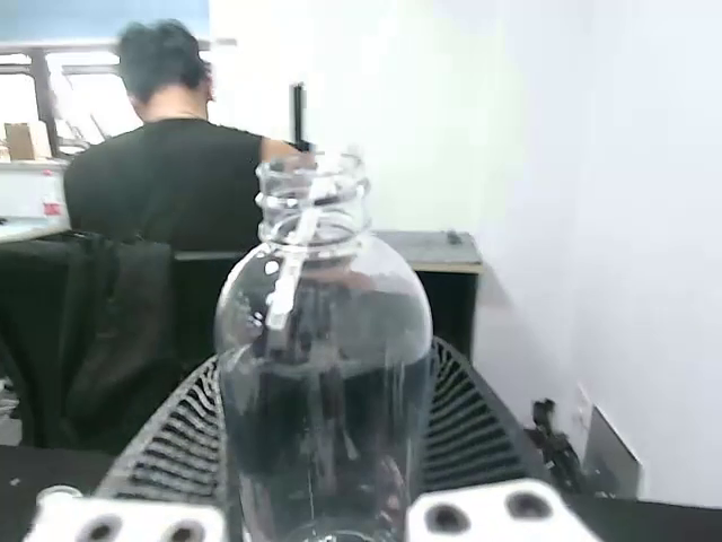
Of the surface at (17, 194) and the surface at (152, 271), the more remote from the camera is the surface at (17, 194).
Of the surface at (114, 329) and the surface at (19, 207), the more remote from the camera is the surface at (19, 207).
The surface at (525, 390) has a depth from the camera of 1.61 m.
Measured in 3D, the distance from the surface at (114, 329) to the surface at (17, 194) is 2.02 m.
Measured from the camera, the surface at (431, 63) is 1.66 m away.
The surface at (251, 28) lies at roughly 1.78 m from the camera.
